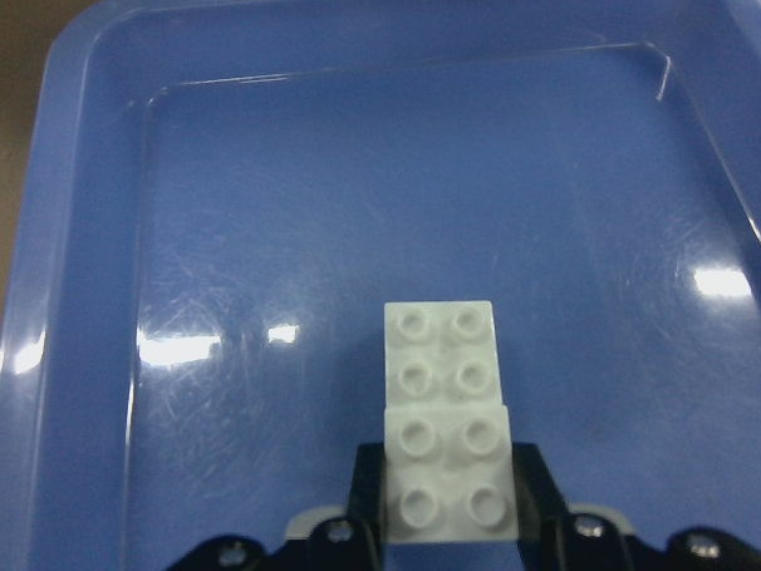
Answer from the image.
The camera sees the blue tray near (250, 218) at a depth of 8 in.
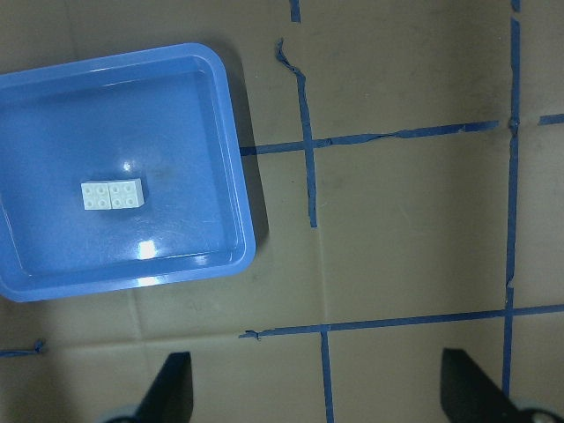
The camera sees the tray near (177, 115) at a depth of 19 in.
